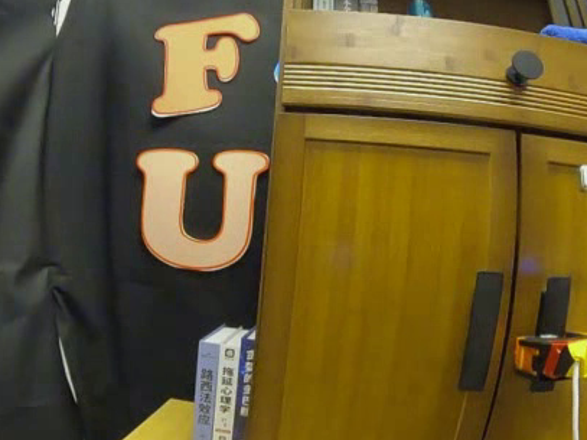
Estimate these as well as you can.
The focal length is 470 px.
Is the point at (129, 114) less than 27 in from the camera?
no
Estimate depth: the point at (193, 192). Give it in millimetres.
1075 mm
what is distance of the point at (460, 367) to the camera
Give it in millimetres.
478 mm
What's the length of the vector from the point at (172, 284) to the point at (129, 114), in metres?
0.514 m
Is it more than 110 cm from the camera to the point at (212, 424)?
no
